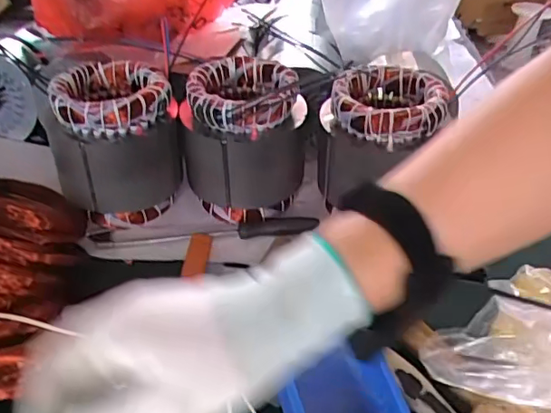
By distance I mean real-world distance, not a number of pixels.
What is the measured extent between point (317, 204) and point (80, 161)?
0.320 m

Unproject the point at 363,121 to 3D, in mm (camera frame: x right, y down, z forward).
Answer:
(102, -98, 621)

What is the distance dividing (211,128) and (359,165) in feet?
0.595

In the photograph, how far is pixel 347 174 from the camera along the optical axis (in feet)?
2.150

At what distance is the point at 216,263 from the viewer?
65.8 centimetres

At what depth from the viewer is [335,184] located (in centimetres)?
67.0

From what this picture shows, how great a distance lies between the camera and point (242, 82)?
720mm

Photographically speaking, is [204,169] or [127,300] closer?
[127,300]

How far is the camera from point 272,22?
98.6cm

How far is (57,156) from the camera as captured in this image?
65.5 cm

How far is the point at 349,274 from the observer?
0.866ft

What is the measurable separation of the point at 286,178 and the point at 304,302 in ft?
1.430

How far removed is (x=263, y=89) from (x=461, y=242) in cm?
47.5

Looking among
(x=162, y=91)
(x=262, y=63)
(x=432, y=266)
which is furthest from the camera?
(x=262, y=63)

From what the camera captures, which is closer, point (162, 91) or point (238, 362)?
point (238, 362)

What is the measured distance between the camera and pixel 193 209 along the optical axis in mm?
751

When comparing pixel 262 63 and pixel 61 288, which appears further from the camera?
pixel 262 63

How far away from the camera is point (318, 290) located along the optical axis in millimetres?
263

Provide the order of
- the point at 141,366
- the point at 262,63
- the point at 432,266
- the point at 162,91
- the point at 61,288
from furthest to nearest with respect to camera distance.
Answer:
the point at 262,63, the point at 162,91, the point at 61,288, the point at 432,266, the point at 141,366

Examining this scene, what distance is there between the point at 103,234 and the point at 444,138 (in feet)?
1.676

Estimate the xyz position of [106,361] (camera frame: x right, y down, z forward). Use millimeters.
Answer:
(-79, 73, 253)

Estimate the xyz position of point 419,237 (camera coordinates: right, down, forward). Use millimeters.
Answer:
(75, 16, 281)

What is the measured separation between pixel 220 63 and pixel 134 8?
18.6cm
